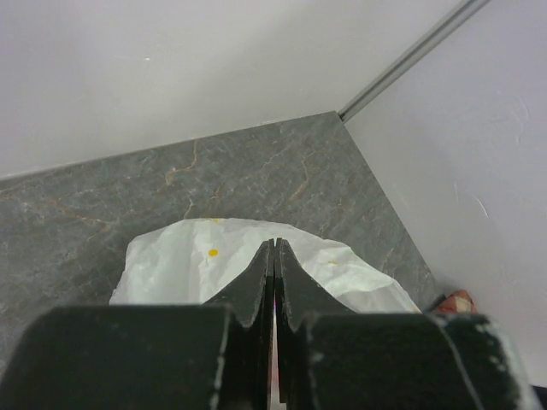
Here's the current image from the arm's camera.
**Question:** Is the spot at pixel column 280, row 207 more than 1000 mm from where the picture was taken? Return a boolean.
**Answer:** false

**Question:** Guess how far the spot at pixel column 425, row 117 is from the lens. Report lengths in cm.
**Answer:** 75.6 cm

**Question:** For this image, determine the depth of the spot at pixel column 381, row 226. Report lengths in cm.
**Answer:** 77.7 cm

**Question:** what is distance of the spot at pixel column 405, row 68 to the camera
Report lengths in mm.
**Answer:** 743 mm

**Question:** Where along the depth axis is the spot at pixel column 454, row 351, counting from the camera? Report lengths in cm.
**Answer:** 3.1 cm

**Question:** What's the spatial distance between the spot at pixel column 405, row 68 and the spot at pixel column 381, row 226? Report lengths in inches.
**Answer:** 14.2 in

